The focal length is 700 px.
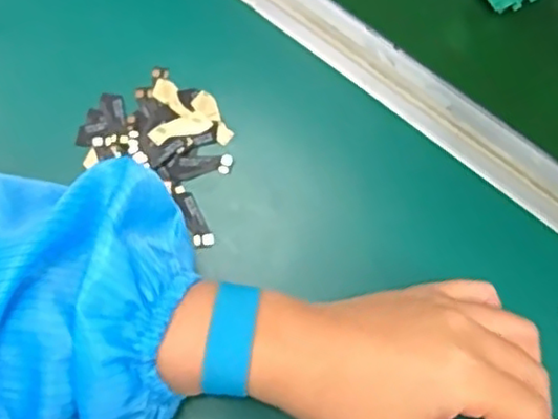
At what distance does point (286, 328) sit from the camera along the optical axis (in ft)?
1.073

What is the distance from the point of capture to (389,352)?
0.307 metres

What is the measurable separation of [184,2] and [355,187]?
164 mm

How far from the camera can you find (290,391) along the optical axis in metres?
0.321

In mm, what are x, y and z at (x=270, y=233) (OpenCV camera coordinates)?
(-6, 13, 407)

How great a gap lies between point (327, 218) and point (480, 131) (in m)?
0.110

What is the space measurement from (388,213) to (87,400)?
0.195 metres

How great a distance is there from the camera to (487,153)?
1.383 feet

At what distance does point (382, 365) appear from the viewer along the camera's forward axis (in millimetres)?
307

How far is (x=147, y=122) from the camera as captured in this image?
1.368ft

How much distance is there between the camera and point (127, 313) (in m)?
0.313

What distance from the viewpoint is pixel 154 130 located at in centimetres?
41.4

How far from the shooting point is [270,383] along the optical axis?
0.322m

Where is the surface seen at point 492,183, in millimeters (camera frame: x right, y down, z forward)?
(127, -17, 419)

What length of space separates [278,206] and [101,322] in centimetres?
14.1

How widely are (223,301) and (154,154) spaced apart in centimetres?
11.7

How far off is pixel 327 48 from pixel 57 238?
214 mm

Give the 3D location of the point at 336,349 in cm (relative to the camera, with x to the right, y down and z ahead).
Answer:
(2.5, 6.0, 31.4)
